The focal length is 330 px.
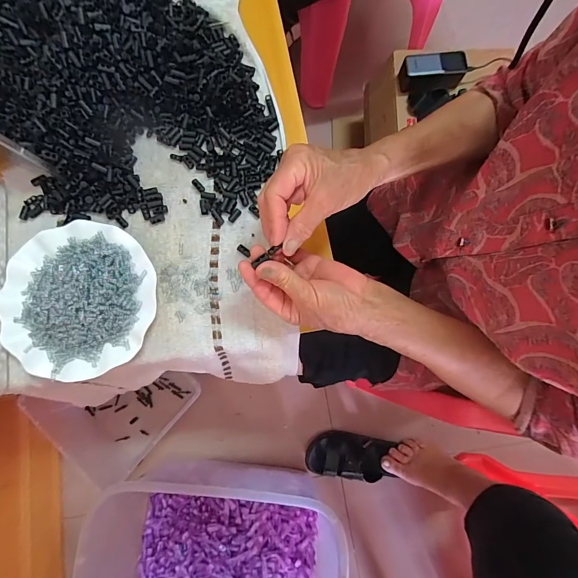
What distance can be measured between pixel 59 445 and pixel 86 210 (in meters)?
0.589

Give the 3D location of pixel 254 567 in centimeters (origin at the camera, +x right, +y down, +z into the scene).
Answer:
(-7.4, 57.4, 70.4)

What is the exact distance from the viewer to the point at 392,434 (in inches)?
33.56

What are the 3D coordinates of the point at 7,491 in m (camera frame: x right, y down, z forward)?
(-0.565, 0.405, 0.655)

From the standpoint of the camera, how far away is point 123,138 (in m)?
0.421

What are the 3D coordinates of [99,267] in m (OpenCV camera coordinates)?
(-0.220, -0.025, 0.375)

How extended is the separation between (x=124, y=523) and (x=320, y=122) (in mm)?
1217

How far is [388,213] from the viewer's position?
48.2 cm

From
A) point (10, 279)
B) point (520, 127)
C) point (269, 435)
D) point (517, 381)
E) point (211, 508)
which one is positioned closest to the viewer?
point (520, 127)

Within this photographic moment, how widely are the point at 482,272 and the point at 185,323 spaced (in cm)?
32.6

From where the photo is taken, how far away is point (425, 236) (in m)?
0.441

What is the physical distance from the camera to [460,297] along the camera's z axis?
350 mm

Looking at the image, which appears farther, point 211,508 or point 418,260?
point 211,508

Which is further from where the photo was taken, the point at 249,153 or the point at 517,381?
the point at 249,153

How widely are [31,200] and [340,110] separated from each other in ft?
2.865

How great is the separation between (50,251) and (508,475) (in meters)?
0.951

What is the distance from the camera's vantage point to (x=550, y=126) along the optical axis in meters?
0.273

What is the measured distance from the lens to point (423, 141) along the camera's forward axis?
345mm

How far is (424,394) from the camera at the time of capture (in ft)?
1.580

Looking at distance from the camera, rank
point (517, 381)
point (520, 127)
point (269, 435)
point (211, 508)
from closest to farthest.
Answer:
point (520, 127)
point (517, 381)
point (211, 508)
point (269, 435)

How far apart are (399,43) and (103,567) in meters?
1.776

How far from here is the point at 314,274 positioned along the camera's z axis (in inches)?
14.20

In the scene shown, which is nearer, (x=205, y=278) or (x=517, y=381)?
(x=517, y=381)
